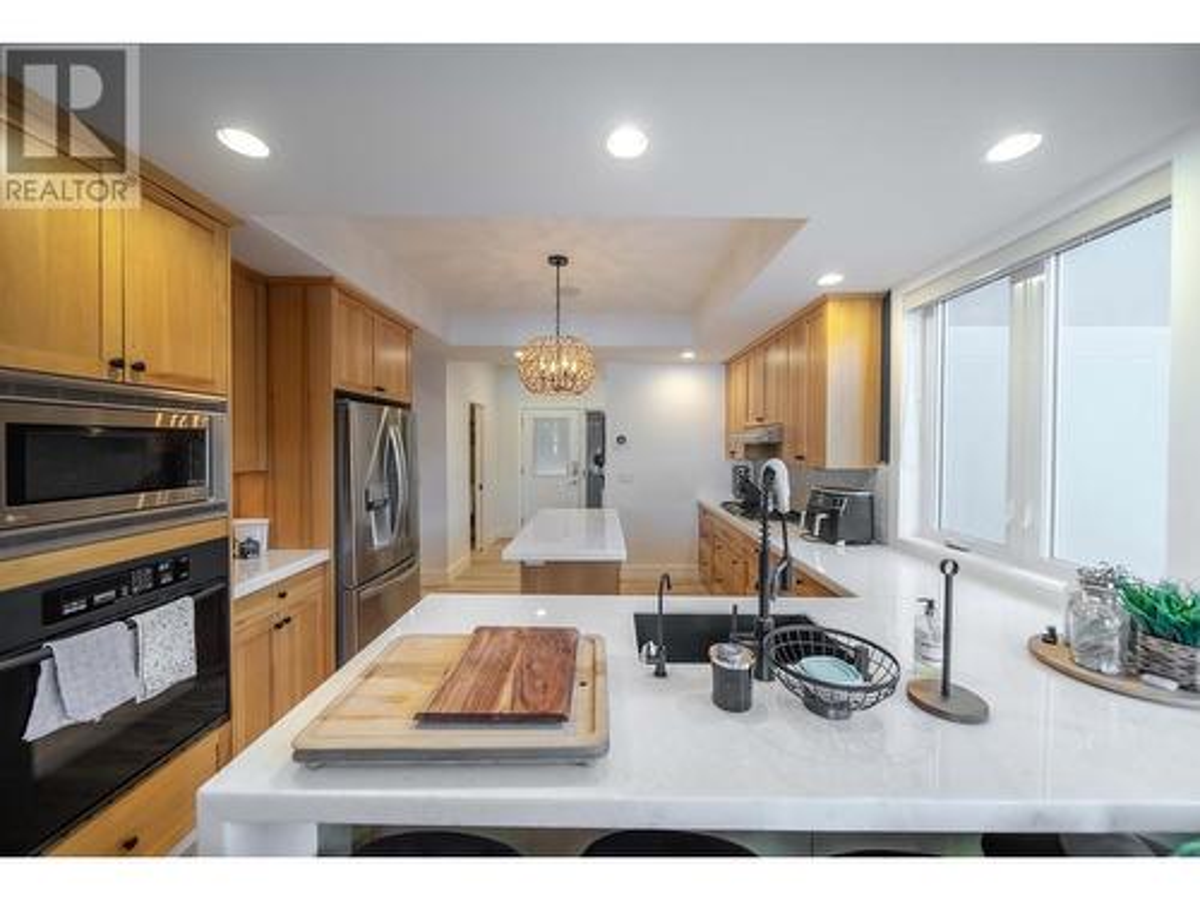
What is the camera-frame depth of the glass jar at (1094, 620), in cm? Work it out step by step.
Opposite edges: (1100, 565), (1100, 674)
Actual size across the line of sight ~ 26.5 cm
Size in pixels = 674 - 565 = 109 px
Focal length ~ 500 px
Depth = focal length * actual size / size in pixels = 500 * 26.5 / 109 = 121.6 cm
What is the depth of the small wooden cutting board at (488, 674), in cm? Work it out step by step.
Opposite edges: (416, 715), (570, 715)
Actual size across the line of sight ~ 31.3 cm
Size in pixels = 570 - 416 = 154 px
Depth = focal length * actual size / size in pixels = 500 * 31.3 / 154 = 101.6 cm
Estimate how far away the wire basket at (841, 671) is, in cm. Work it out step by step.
Opposite edges: (764, 649), (896, 690)
Actual size across the line of sight ~ 27.1 cm
Size in pixels = sqrt((896 - 764)**2 + (690 - 649)**2) = 138 px
Depth = focal length * actual size / size in pixels = 500 * 27.1 / 138 = 98.2 cm
